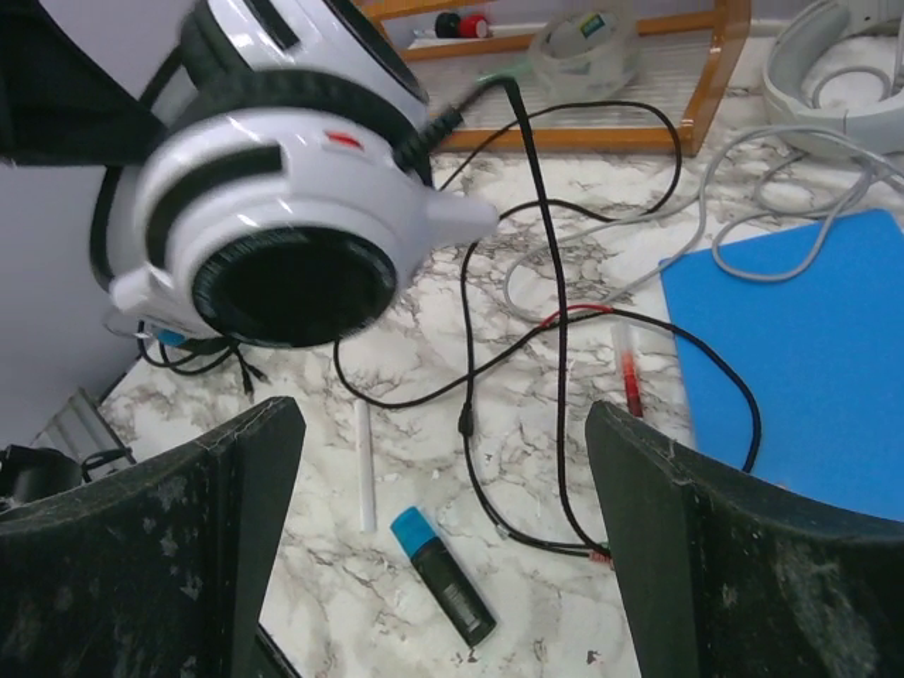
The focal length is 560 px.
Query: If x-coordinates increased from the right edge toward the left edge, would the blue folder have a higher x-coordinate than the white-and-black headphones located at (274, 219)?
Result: no
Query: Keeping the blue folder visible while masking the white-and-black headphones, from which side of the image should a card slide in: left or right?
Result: left
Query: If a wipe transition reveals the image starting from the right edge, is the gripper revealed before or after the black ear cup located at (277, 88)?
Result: before
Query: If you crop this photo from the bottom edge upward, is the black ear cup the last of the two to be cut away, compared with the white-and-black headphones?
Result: yes
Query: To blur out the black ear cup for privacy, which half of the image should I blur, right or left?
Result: left
